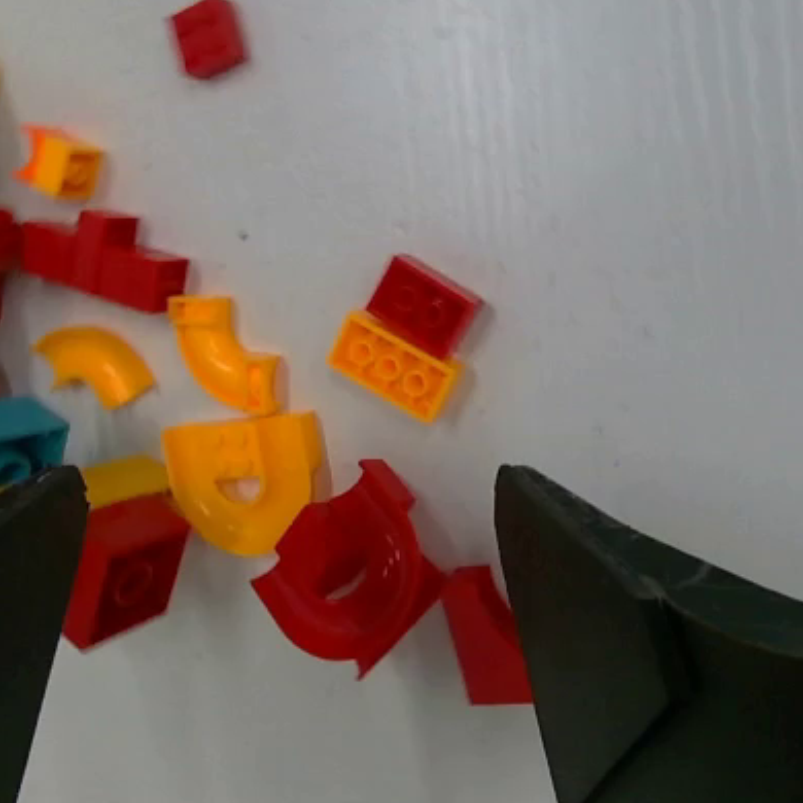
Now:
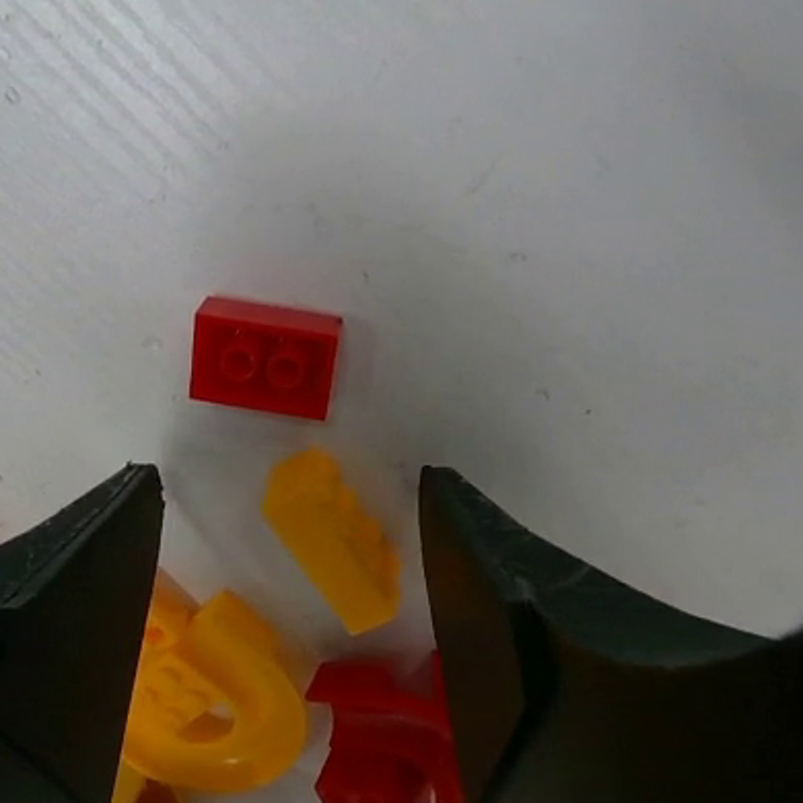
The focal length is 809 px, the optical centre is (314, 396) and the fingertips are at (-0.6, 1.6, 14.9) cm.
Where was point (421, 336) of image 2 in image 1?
[548, 340]
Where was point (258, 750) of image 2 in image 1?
[252, 530]
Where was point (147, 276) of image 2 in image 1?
[430, 187]
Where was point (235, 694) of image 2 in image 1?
[269, 479]
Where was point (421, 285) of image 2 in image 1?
[575, 308]
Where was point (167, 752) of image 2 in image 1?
[198, 488]
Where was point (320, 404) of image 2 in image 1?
[442, 349]
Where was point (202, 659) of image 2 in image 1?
[266, 443]
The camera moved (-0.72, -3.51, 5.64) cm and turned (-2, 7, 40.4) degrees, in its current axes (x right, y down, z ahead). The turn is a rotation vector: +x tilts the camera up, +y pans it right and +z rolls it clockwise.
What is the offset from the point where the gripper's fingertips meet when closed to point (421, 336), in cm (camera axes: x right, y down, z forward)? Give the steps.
Same point in image 1: (548, 340)
Lens distortion: small
Corrected for the turn = (548, 340) rotated by (2, -7, -40.4) degrees = (354, 212)
Parallax in y = 212 - 336 = -124 px
Pixels from centre = 212 - 396 = -184 px
Depth = (focal length * move down - pixels from centre * move ahead) / parallax = (809 * (-3.51) - (-184) * 5.64) / (-124) = (-2839.59 - (-1037.76)) / (-124) = -1801.83 / (-124) = 14.5 cm
Right of the camera = (x - centre x) * depth / focal length = (421 - 314) * 14.5 / 809 = 1.9 cm
Down from the camera = (y - centre y) * depth / focal length = (336 - 396) * 14.5 / 809 = -1.1 cm
From the fingertips = (right, down, depth) - fingertips = (1.9, -1.1, 14.5) - (-0.6, 1.6, 14.9) = (2.5, -2.7, -0.4) cm
Between the fingers? no
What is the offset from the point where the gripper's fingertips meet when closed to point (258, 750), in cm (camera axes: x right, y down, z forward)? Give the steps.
Same point in image 1: (252, 530)
Lens distortion: small
Corrected for the turn = (252, 530) rotated by (2, -7, -40.4) degrees = (253, 546)
Parallax in y = 546 - 750 = -204 px
Pixels from centre = 546 - 396 = 150 px
Depth = (focal length * move down - pixels from centre * move ahead) / parallax = (809 * (-3.51) - 150 * 5.64) / (-204) = (-2839.59 - 846) / (-204) = -3685.59 / (-204) = 18.1 cm
Right of the camera = (x - centre x) * depth / focal length = (258 - 314) * 18.1 / 809 = -1.3 cm
Down from the camera = (y - centre y) * depth / focal length = (750 - 396) * 18.1 / 809 = 7.9 cm
From the fingertips = (right, down, depth) - fingertips = (-1.3, 7.9, 18.1) - (-0.6, 1.6, 14.9) = (-0.7, 6.3, 3.2) cm
Between the fingers? no
